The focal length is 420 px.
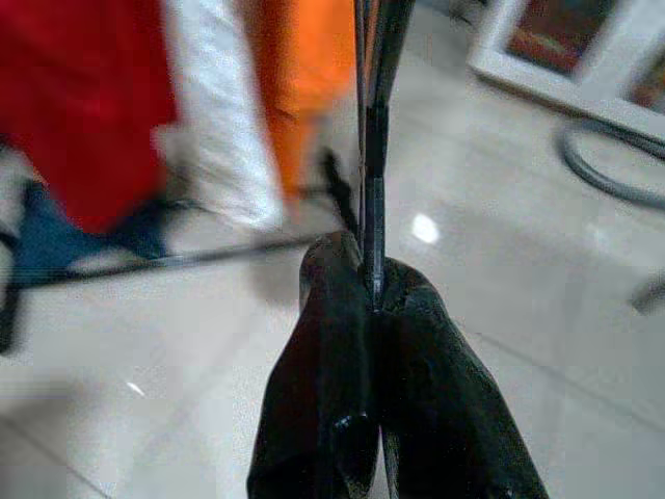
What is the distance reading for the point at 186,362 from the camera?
712 mm

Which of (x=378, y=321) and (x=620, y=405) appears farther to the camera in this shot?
(x=620, y=405)

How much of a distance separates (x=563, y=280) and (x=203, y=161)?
79.7 centimetres

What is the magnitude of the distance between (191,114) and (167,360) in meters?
0.48

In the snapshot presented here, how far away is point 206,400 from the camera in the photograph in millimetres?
678

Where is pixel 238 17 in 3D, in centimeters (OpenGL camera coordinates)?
(-7.5, 18.6, -34.1)

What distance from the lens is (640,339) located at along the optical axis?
2.736 feet

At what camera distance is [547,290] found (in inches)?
34.20

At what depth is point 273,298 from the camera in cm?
79.5

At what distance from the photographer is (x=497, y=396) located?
0.204 feet

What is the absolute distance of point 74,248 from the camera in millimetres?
804

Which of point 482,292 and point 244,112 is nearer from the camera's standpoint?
point 244,112

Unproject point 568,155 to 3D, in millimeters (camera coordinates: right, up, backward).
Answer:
(634, 239, -1109)

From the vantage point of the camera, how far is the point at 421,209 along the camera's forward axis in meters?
0.96

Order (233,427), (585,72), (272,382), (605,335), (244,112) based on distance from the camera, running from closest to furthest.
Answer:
(272,382) → (244,112) → (233,427) → (605,335) → (585,72)

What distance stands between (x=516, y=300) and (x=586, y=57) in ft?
2.32

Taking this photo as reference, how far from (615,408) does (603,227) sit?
0.43 metres
